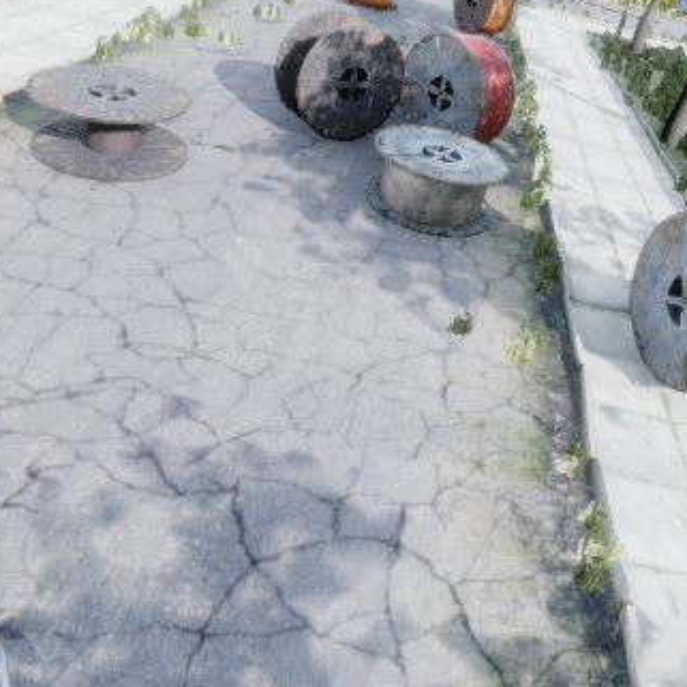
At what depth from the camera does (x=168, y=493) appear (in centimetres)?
583

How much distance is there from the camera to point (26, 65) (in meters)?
12.2

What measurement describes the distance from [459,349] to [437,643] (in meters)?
3.45

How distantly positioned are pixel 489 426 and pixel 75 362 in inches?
157

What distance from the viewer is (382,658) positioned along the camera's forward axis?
502cm

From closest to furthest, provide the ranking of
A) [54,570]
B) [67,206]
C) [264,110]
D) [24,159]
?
[54,570] < [67,206] < [24,159] < [264,110]

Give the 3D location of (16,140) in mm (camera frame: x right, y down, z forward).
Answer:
(-4519, -2921, 10019)

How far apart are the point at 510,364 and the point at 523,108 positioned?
9.44 m

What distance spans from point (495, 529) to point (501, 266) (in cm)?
452

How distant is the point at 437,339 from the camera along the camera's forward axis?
7.92 m

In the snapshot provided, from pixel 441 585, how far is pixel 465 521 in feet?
2.18

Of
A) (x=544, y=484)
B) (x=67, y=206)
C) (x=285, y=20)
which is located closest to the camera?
(x=544, y=484)

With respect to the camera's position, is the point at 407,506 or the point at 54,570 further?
the point at 407,506

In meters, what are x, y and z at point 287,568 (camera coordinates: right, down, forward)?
(-0.37, 1.63, 5.45)

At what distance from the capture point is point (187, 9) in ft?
53.8

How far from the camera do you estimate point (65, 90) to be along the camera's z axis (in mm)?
9473

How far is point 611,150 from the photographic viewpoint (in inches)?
564

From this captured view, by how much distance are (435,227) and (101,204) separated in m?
4.50

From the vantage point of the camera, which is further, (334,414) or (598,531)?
(334,414)

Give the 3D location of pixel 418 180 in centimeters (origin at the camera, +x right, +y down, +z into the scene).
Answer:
(112, -239, 965)

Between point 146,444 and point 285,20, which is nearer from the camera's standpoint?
point 146,444

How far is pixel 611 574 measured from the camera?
5.72m

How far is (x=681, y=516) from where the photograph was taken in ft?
20.8
